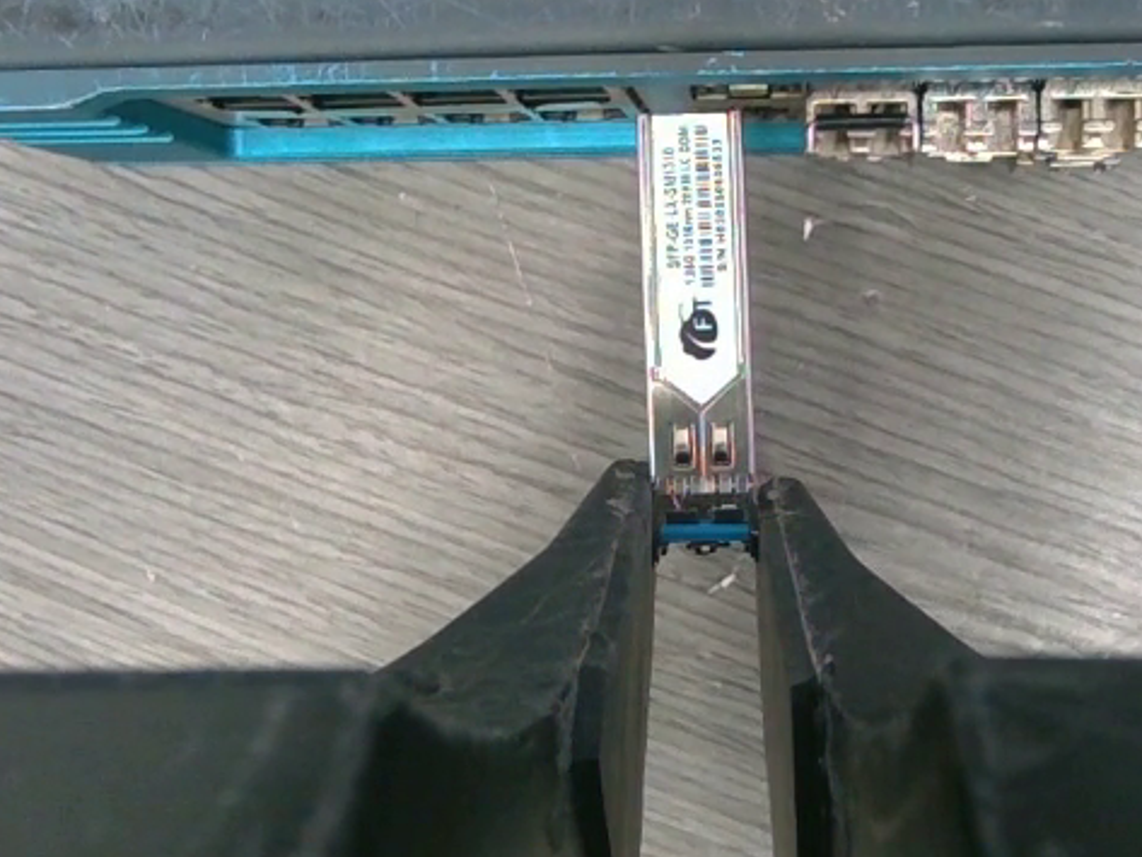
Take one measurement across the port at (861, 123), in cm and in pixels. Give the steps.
True size ≈ 1.3 cm
Edges: (807, 123), (916, 123)
Size in the image = 916 - 807 = 109 px
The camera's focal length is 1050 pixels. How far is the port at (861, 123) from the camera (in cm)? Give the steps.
Distance = focal length × true size / size in the image = 1050 × 1.3 / 109 = 12.5 cm
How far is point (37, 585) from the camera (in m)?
0.171
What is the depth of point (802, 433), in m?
0.161
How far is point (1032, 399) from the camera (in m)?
0.158
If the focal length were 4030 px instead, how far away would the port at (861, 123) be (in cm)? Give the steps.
Distance = focal length × true size / size in the image = 4030 × 1.3 / 109 = 48.1 cm
